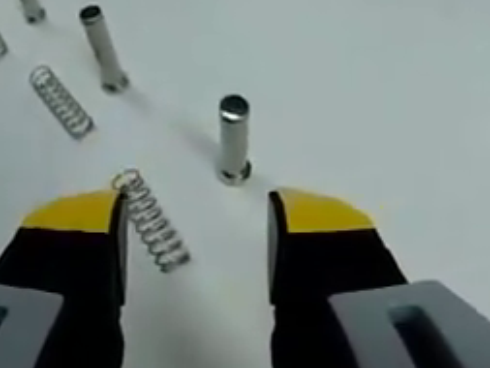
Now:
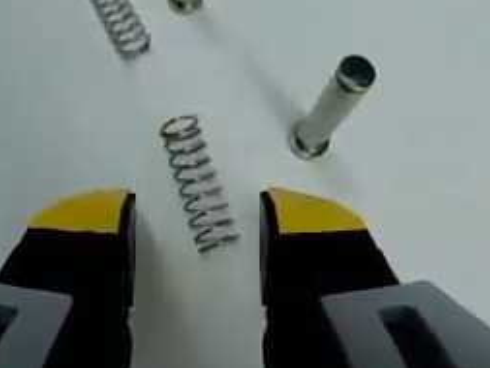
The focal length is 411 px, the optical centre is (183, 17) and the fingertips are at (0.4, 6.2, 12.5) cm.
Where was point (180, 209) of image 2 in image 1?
[139, 241]
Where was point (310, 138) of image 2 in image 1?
[232, 168]
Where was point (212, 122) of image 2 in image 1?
[153, 173]
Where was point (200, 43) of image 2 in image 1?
[133, 115]
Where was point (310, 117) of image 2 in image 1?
[221, 151]
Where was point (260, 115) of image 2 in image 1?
[192, 160]
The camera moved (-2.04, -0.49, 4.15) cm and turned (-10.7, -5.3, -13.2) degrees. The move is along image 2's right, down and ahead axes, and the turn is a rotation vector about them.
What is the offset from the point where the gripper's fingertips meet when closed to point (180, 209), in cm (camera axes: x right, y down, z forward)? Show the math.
In image 1: (139, 241)
Lens distortion: too large to triangulate
Estimated depth ≈ 13.1 cm
Right of the camera ≈ -0.1 cm
Down from the camera ≈ 6.6 cm
From the fingertips = (right, down, depth) - fingertips = (-0.1, 6.6, 13.1) - (0.4, 6.2, 12.5) = (-0.5, 0.4, 0.6) cm
Would closing now pinch that exact spot? maybe
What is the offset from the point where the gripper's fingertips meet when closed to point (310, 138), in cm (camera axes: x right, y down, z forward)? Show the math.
In image 1: (232, 168)
Lens distortion: too large to triangulate
Estimated depth ≈ 13.6 cm
Right of the camera ≈ 4.5 cm
Down from the camera ≈ 4.3 cm
From the fingertips = (right, down, depth) - fingertips = (4.5, 4.3, 13.6) - (0.4, 6.2, 12.5) = (4.1, -1.9, 1.1) cm
Would closing now pinch that exact spot? no
